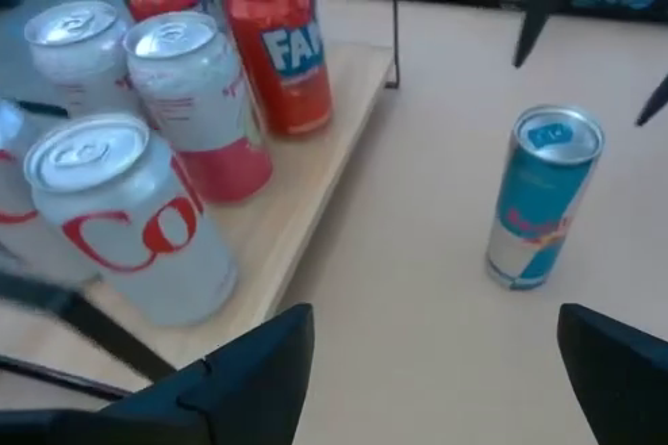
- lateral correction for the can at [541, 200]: right
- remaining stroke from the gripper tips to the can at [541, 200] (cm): 16
